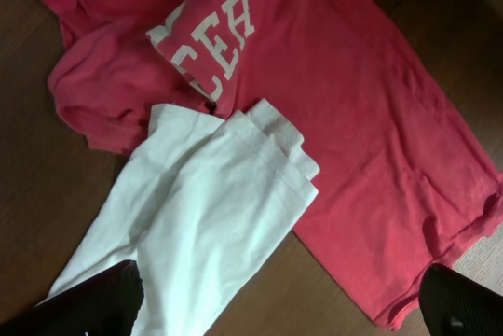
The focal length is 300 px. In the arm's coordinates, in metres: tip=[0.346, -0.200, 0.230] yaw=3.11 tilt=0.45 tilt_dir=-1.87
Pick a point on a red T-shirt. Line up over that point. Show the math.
Red T-shirt: at (416, 195)
Spot straight below the gripper: (254, 202)
Gap right in the image ≈ 0.188 m
Gap up in the image ≈ 0.005 m
Image right, in the arm's axes = (cos(yaw), sin(yaw)) = (cos(3.11), sin(3.11)) = (-1.000, 0.032)
Image up, in the arm's axes = (-sin(yaw), cos(yaw)) = (-0.032, -1.000)
Move = gap right * image right + gap up * image up = 0.188 * (-1.000, 0.032) + 0.005 * (-0.032, -1.000) = (-0.188, 0.001) m
Goal = tip + move = (0.346, -0.200) + (-0.188, 0.001) = (0.158, -0.199) m
Distance to move = sqrt((-0.188)^2 + 0.001^2) = 0.188 m
Lined up before the move (within 0.02 m)? 0.188 >= 0.02, so no
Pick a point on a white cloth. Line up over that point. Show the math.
White cloth: at (213, 192)
Spot straight below the gripper: (254, 202)
Gap right in the image ≈ -0.041 m
Gap up in the image ≈ 0.010 m
Image right, in the arm's axes = (cos(yaw), sin(yaw)) = (cos(3.11), sin(3.11)) = (-1.000, 0.032)
Image up, in the arm's axes = (-sin(yaw), cos(yaw)) = (-0.032, -1.000)
Move = gap right * image right + gap up * image up = -0.041 * (-1.000, 0.032) + 0.010 * (-0.032, -1.000) = (0.041, -0.011) m
Goal = tip + move = (0.346, -0.200) + (0.041, -0.011) = (0.387, -0.211) m
Distance to move = sqrt(0.041^2 + (-0.011)^2) = 0.042 m
Lined up before the move (within 0.02 m)? 0.042 >= 0.02, so no
